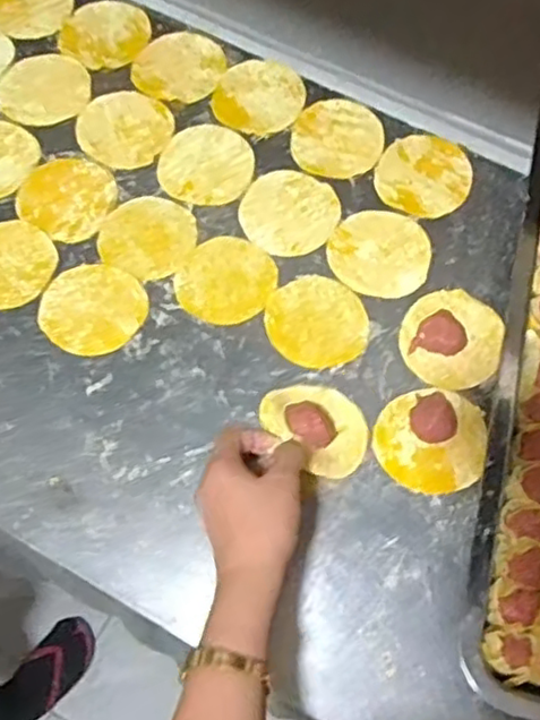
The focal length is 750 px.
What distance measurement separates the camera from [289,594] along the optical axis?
0.51m

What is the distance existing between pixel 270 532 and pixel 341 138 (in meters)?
0.39

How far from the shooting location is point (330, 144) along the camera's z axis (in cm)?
67.4

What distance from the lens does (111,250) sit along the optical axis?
62.3 centimetres

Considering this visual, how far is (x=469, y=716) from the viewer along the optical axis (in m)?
0.48

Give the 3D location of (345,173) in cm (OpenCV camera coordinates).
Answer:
(6.6, -16.2, 66.2)

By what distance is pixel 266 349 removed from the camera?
59.0 cm

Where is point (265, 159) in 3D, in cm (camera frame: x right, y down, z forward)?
(-0.4, -17.6, 66.8)

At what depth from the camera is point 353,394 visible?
0.57 metres

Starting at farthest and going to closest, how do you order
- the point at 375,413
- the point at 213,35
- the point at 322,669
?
the point at 213,35, the point at 375,413, the point at 322,669

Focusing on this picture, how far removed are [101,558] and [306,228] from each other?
31.5cm

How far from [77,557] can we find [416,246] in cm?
36.4

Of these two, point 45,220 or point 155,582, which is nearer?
point 155,582

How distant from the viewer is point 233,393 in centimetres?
57.2

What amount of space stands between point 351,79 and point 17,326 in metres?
0.39

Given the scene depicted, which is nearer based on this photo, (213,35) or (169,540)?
(169,540)

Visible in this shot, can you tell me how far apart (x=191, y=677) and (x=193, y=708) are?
0.02 meters

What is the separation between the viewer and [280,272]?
0.62 m

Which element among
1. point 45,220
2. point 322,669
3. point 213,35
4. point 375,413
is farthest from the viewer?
point 213,35

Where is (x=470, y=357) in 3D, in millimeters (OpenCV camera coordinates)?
(157, -2, 584)

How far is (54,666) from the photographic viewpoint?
120.0 cm

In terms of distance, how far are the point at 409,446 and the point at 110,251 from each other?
290mm

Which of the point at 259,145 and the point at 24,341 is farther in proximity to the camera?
the point at 259,145
